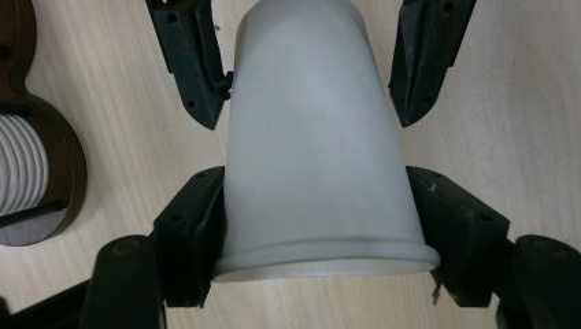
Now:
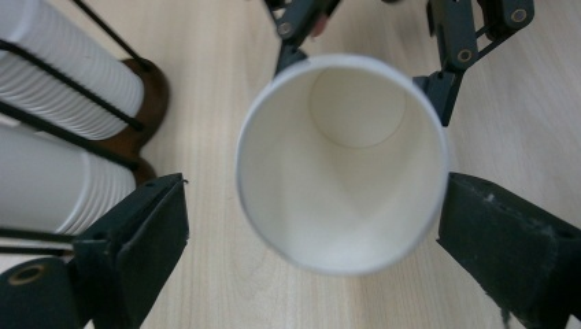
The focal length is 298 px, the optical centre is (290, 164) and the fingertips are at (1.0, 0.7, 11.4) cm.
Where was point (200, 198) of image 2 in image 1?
[128, 133]
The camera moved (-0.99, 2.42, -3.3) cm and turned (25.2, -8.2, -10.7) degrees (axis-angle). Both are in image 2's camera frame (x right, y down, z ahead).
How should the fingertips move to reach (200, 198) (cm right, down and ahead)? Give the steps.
Same point in image 1: (128, 133)
Lens distortion: small
With the camera's turn undone = (128, 133) rotated by (-25.2, 8.2, 10.7) degrees = (172, 239)
Disparity in y = 239 - 198 = 41 px
Pixels from centre = 239 - 164 = 75 px
Depth = (focal length * move down - pixels from centre * move ahead) / disparity = (298 * 2.42 - 75 * (-3.3)) / 41 = (721.16 - (-247.5)) / 41 = 968.66 / 41 = 23.6 cm
Right of the camera = (x - centre x) * depth / focal length = (200 - 290) * 23.6 / 298 = -7.1 cm
Down from the camera = (y - centre y) * depth / focal length = (198 - 164) * 23.6 / 298 = 2.7 cm
Offset = (right, down, depth) - fingertips = (-7.1, 2.7, 23.6) - (1.0, 0.7, 11.4) = (-8.1, 2.0, 12.2) cm
Would closing now pinch that exact spot? no
